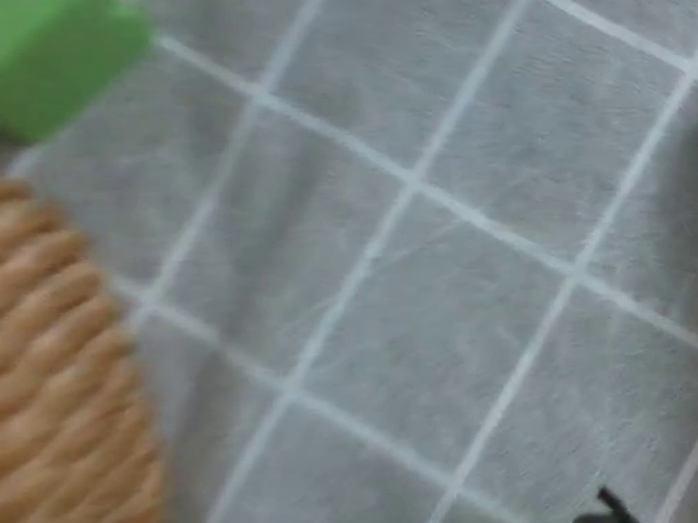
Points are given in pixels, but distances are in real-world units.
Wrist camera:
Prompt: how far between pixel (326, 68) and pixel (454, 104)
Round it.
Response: 1 in

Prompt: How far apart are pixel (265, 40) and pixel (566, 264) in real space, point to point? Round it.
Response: 3 in

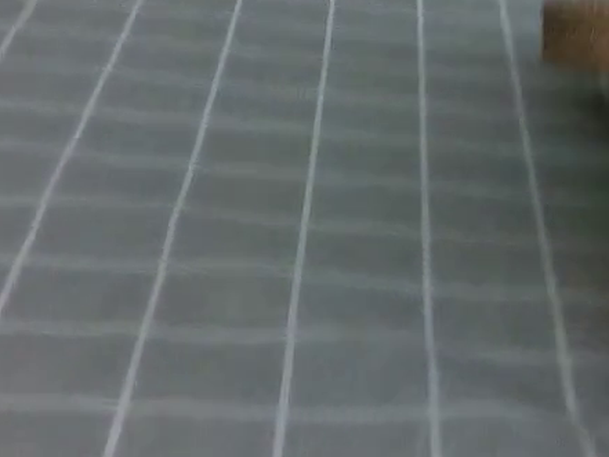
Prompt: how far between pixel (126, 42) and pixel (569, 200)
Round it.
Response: 9 in

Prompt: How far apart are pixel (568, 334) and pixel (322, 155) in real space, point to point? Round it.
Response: 6 in

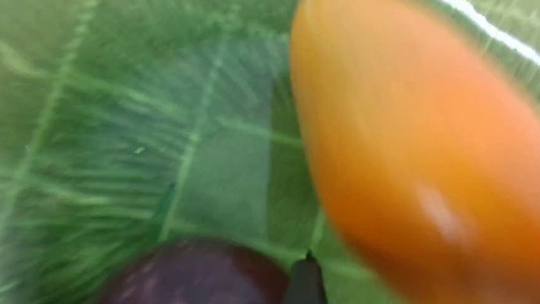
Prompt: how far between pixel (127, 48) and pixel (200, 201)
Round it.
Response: 2 in

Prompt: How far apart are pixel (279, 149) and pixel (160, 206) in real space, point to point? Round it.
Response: 2 in

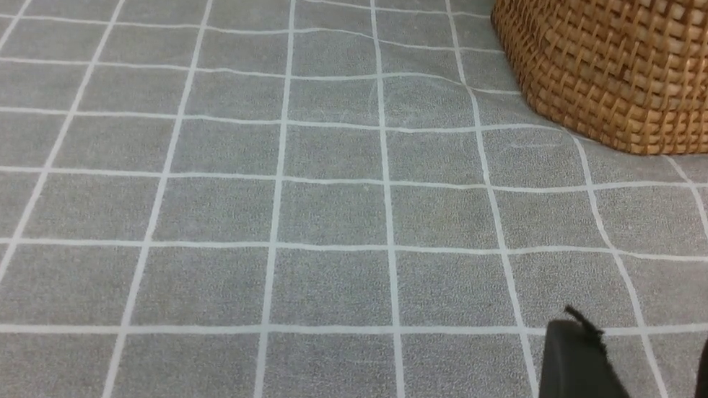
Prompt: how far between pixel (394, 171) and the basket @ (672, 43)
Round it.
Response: 5 in

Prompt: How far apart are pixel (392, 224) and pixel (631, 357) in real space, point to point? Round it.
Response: 4 in

